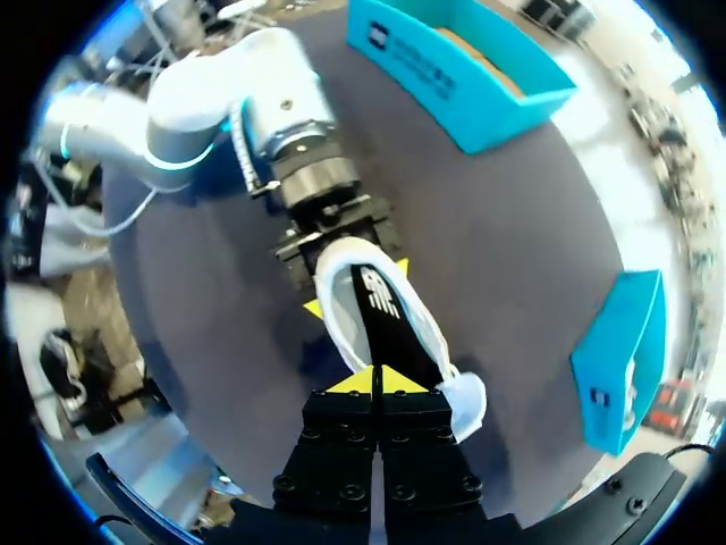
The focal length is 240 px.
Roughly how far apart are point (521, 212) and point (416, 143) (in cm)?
20.0

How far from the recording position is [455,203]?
31.6cm

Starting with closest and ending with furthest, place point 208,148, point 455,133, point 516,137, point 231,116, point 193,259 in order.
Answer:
point 231,116 < point 208,148 < point 193,259 < point 455,133 < point 516,137

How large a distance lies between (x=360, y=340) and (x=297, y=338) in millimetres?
84

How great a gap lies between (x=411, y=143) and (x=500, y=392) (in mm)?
407

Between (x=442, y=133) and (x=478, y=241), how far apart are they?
0.18m

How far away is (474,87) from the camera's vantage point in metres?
0.21

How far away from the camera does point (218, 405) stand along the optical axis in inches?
10.18

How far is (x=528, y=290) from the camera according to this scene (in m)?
0.33

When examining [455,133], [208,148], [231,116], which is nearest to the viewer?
[231,116]

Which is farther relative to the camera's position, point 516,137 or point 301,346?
point 516,137

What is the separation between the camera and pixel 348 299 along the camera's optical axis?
10.11 inches

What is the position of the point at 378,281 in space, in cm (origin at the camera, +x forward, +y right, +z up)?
(24.9, -0.1, -0.2)

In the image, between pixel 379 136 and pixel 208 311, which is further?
pixel 379 136

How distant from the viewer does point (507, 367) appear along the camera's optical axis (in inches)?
12.46

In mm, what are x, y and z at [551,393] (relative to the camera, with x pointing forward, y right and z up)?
(329, 330, -218)

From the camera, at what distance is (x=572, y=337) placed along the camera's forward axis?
33.8 centimetres

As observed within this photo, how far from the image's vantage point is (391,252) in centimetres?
25.6

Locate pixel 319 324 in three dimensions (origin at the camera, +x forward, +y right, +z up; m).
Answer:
(0.285, -0.074, -0.056)

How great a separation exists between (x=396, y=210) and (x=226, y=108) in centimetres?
24.2

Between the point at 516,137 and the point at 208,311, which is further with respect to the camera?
the point at 516,137

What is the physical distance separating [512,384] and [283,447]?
370 millimetres

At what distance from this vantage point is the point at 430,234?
30.9 cm
